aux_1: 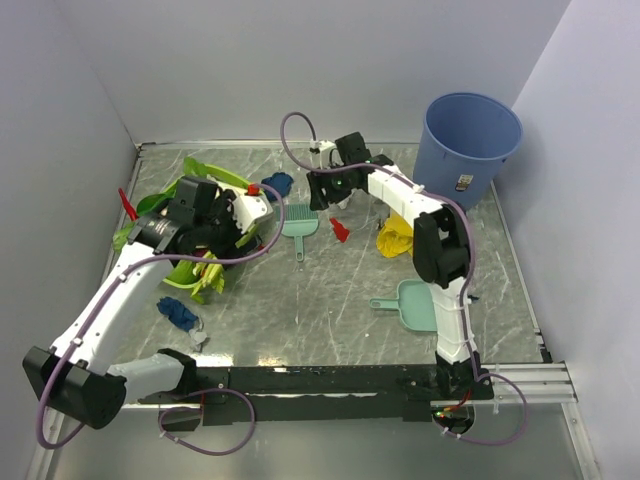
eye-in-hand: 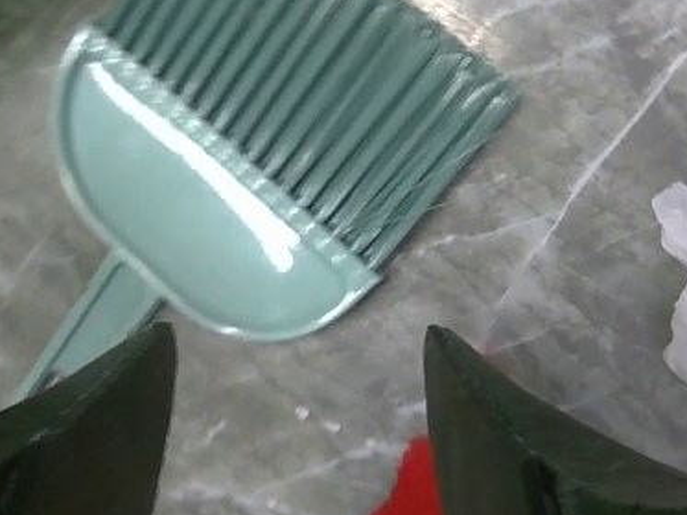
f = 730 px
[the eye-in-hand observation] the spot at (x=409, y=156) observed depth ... 0.209 m
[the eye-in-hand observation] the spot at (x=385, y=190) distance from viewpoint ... 0.211 m
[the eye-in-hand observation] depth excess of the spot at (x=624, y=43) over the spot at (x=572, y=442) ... 0.100 m
